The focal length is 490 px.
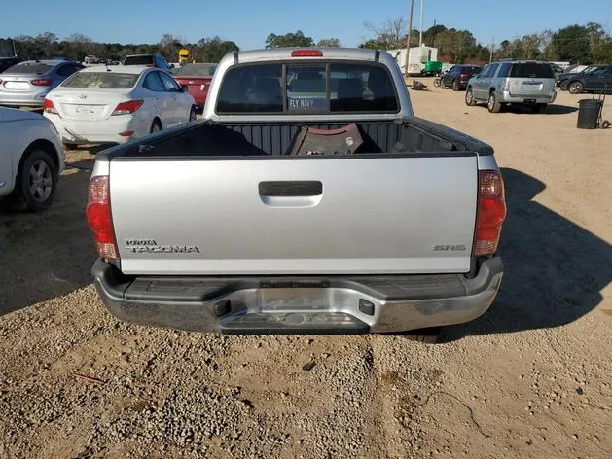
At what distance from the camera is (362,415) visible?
2.76m

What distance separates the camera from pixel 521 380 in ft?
10.1

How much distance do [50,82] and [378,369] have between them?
14.2 metres

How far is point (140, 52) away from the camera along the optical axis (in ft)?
237

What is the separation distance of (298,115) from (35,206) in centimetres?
374

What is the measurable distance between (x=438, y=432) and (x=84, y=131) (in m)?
7.96

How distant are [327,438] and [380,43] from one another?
6531 centimetres

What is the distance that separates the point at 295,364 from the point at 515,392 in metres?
1.38

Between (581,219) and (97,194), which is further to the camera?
(581,219)

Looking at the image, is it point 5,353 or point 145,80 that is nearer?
point 5,353

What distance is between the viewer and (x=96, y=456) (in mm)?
2441

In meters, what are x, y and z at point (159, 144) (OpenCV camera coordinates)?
(-0.96, -0.56, 3.20)

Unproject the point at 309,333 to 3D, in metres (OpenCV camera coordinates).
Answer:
(0.02, 0.57, 2.66)

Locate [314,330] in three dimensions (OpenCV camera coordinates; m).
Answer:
(0.05, 0.54, 2.63)

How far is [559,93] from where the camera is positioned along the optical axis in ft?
93.8

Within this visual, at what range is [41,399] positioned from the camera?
2.86 meters

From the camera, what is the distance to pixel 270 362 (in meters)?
3.27

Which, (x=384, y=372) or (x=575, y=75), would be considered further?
(x=575, y=75)

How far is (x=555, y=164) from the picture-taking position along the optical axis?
9.27 meters

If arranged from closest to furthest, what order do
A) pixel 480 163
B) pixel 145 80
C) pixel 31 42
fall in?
pixel 480 163 < pixel 145 80 < pixel 31 42

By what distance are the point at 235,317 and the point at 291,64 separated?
253 centimetres

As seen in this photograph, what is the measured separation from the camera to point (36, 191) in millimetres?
6080

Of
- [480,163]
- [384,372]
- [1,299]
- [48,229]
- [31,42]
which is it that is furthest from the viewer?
[31,42]
